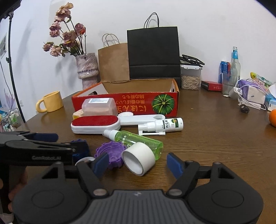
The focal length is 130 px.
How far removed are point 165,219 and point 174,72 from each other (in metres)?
0.617

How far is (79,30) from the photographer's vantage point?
1.560 feet

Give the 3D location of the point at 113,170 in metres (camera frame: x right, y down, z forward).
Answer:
(-0.040, 0.074, 0.196)

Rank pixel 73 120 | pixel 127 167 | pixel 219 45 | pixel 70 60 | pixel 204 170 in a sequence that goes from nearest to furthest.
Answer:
pixel 204 170, pixel 127 167, pixel 73 120, pixel 219 45, pixel 70 60

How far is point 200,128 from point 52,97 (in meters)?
0.586

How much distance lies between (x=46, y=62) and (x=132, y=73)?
0.837 m

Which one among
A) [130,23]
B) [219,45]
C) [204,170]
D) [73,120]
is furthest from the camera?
[130,23]

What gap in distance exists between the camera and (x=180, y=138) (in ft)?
0.845

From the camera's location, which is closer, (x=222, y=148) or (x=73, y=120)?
(x=222, y=148)

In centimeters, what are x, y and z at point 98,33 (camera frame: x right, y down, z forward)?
(-25.4, -57.2, 63.0)

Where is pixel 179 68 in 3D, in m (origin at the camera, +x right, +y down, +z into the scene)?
(0.194, -0.265, 0.546)

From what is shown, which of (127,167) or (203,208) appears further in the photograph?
(127,167)

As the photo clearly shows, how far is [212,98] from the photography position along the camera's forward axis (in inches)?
18.35

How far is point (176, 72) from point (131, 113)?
1.206 feet

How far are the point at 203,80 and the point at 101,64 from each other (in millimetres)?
610

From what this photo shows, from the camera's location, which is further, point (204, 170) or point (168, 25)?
point (168, 25)

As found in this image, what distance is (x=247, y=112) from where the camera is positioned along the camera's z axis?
12.87 inches

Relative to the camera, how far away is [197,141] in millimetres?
241

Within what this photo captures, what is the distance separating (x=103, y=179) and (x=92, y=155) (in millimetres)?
68

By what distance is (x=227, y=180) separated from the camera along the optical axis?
0.185 feet

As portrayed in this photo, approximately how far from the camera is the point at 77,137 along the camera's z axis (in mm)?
288

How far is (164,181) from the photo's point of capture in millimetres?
170

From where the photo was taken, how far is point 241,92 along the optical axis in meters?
0.402
